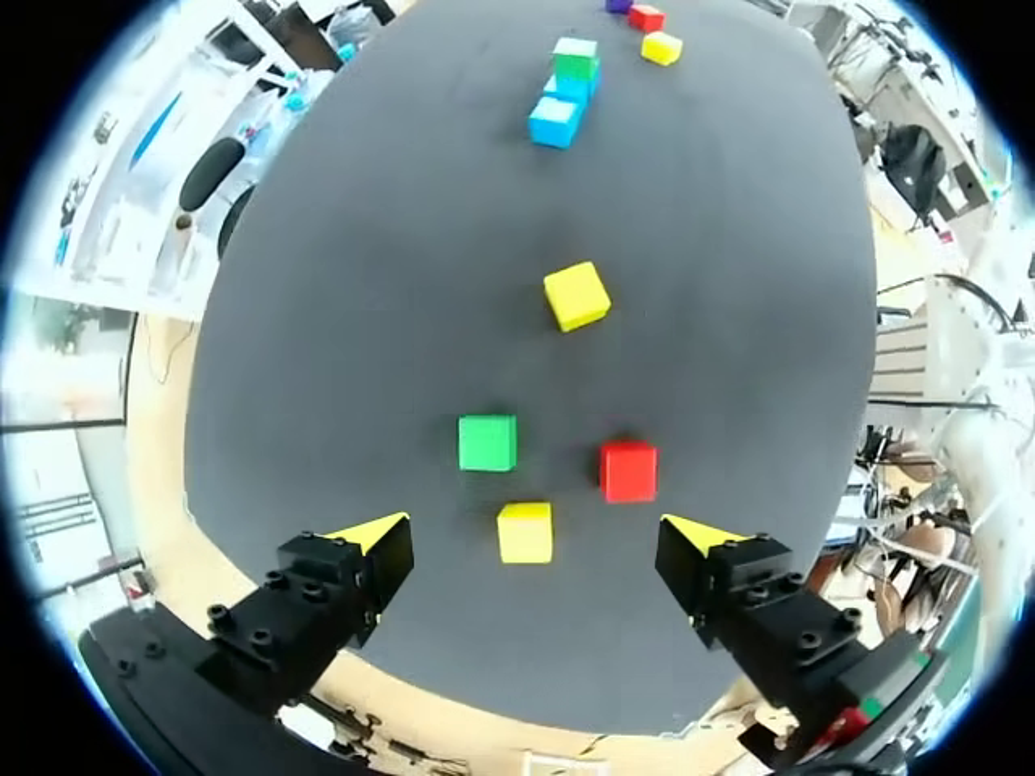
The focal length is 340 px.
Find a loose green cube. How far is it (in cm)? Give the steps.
Location: (489, 440)
Edge pixels: (458, 443), (516, 443)
Span in pixels = 516 - 458 = 58 px
Physical span ≈ 3.4 cm
Distance = focal length * physical span / span in pixels = 340 * 3.4 / 58 = 19.9 cm
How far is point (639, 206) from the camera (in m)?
0.21
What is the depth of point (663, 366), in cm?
21.2
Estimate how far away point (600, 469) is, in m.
0.21
